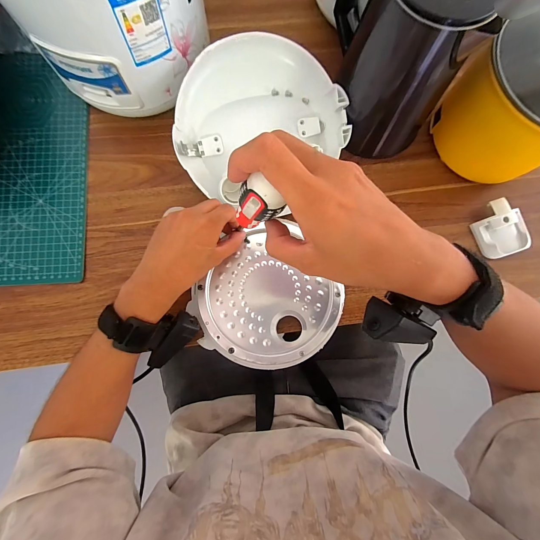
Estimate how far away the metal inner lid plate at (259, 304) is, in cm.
36.0
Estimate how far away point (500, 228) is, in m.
0.380
